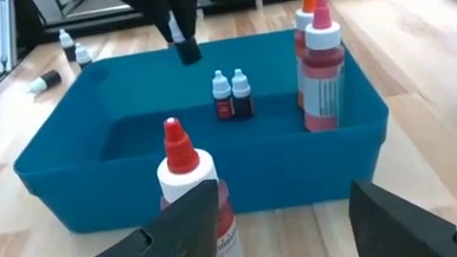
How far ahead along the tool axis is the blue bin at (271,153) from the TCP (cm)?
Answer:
Along the tool axis, the blue bin at (271,153) sits beyond the tool tip by 12.6cm.
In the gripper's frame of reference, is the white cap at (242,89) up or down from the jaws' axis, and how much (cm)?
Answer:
The TCP, moving up or down in the gripper's frame to center on the white cap at (242,89), needs to go 4.0cm down.
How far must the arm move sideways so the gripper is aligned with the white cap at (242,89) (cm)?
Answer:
The TCP must translate sideways to align with the white cap at (242,89), by 1.4cm left.
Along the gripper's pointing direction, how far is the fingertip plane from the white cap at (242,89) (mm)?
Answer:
Measured along the approach axis, the fingertips are short of the white cap at (242,89) by 263mm.
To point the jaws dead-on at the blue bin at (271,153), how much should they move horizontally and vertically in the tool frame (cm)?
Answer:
In the end effector's frame, pointing the fingers straight at the blue bin at (271,153) calls for a shift of 0.6cm right and 4.5cm down.
